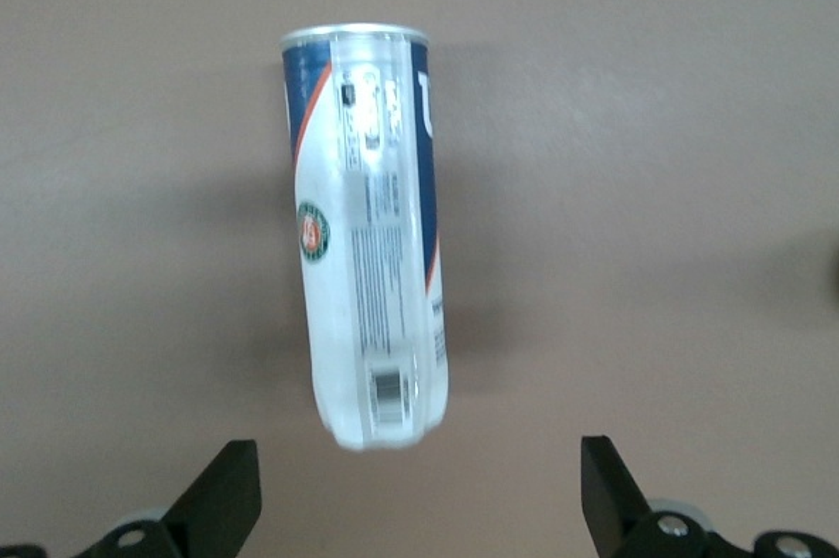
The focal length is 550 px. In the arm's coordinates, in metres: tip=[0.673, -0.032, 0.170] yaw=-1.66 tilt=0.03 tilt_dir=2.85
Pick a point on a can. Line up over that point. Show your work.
Can: pixel (367, 231)
Where the gripper would land: (433, 346)
Offset right in the image: about -0.026 m
Offset up in the image: about 0.055 m
Image right, in the arm's axes = (cos(yaw), sin(yaw)) = (cos(-1.66), sin(-1.66)) = (-0.089, -0.996)
Image up, in the arm's axes = (-sin(yaw), cos(yaw)) = (0.996, -0.089)
Move = offset right * image right + offset up * image up = -0.026 * (-0.089, -0.996) + 0.055 * (0.996, -0.089) = (0.057, 0.021) m
Goal = tip + move = (0.673, -0.032) + (0.057, 0.021) = (0.730, -0.011) m
Length of the move = sqrt(0.057^2 + 0.021^2) = 0.061 m
Lined up to begin with (within 0.02 m)? 0.061 >= 0.02, so no
